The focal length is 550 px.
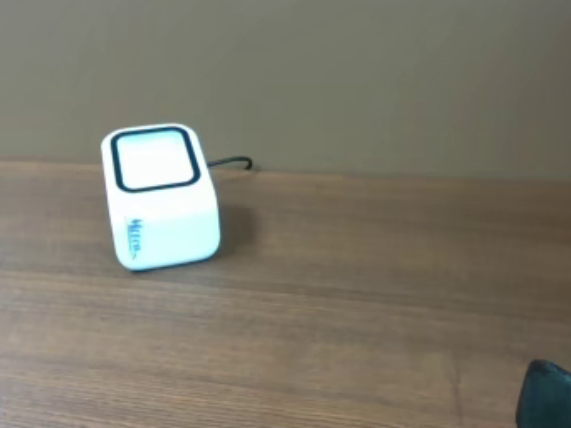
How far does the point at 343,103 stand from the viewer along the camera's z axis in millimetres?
597

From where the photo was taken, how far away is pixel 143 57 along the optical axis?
59.4 centimetres

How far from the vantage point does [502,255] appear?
0.48 m

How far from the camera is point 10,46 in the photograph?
1.981ft

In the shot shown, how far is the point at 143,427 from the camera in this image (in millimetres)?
319

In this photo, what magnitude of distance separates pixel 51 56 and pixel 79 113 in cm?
7.2

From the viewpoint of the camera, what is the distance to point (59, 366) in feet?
1.18

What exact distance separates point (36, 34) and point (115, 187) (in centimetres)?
27.2

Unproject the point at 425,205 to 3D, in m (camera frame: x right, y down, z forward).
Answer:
(0.143, -0.009, 0.567)

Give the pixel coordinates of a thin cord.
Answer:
[220, 161]

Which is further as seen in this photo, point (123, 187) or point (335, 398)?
point (123, 187)

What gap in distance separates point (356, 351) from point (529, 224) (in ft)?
0.84

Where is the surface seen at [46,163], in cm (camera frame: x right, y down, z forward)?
(-29.8, -6.3, 66.0)

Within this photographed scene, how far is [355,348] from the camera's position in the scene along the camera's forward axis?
0.38 meters

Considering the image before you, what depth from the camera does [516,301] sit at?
42.8 cm

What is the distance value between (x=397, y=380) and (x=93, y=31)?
479 mm

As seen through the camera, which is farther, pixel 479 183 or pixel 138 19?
pixel 479 183

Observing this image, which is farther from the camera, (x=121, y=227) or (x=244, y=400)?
(x=121, y=227)
